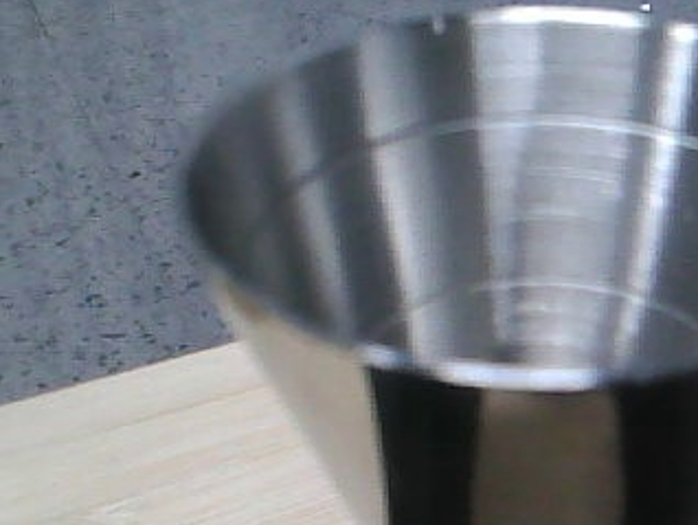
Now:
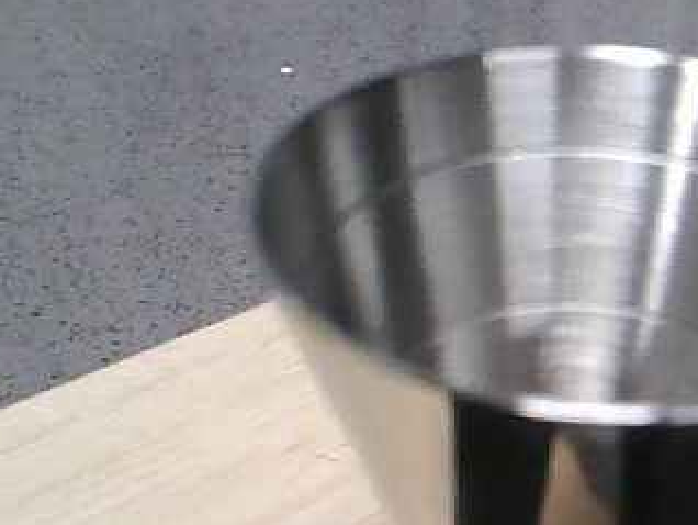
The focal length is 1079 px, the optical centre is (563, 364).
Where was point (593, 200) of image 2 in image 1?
moved
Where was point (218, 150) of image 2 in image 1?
hidden
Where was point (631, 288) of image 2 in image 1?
moved
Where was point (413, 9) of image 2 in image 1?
out of view
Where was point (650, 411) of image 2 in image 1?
moved
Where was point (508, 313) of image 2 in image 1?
moved
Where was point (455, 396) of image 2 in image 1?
moved
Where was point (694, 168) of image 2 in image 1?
moved
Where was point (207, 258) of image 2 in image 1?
hidden
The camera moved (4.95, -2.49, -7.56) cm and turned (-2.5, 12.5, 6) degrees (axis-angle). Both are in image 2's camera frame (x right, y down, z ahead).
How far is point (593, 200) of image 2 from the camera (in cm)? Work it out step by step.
Same point in image 1: it moved, so can't triangulate
Depth by eye ≈ 11.0 cm
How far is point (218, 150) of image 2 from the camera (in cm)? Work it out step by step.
Same point in image 1: hidden, so can't triangulate
Depth by eye ≈ 44.3 cm
